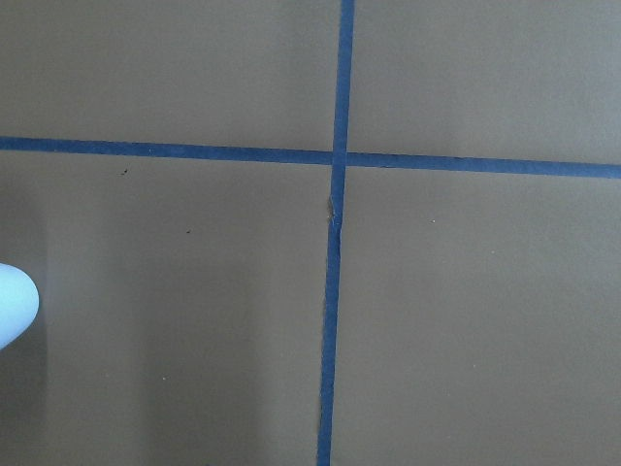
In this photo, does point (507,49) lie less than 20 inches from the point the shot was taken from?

Yes

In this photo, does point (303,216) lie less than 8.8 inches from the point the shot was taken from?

No

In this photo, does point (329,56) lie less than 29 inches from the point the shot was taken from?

Yes

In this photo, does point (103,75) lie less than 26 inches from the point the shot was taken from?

Yes

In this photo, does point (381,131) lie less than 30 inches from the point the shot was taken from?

Yes

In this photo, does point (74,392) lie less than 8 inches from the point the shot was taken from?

No

